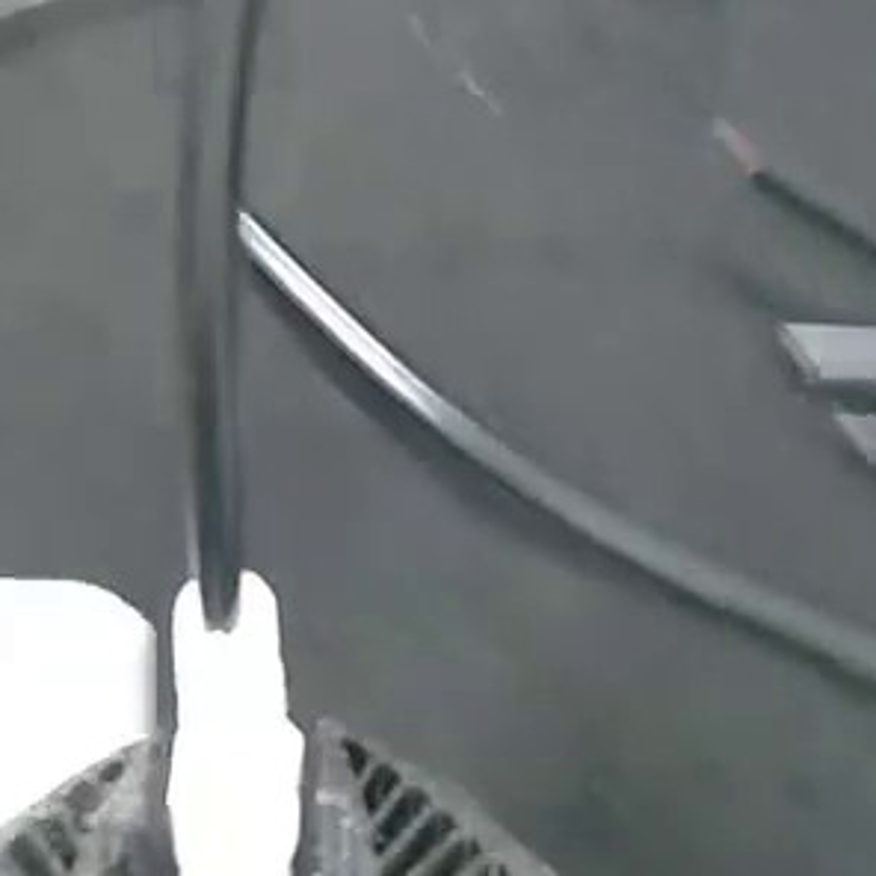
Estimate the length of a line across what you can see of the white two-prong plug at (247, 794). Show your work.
Physical span ≈ 1.3 cm
Edge pixels: (167, 794), (300, 794)
Apparent span = 300 - 167 = 133 px
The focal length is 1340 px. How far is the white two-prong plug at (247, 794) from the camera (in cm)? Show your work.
Depth = focal length * physical span / apparent span = 1340 * 1.3 / 133 = 13.1 cm
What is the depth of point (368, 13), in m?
0.199
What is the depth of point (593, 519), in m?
0.193
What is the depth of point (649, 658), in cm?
19.2
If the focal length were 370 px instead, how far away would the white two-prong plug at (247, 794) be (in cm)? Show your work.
Depth = focal length * physical span / apparent span = 370 * 1.3 / 133 = 3.6 cm
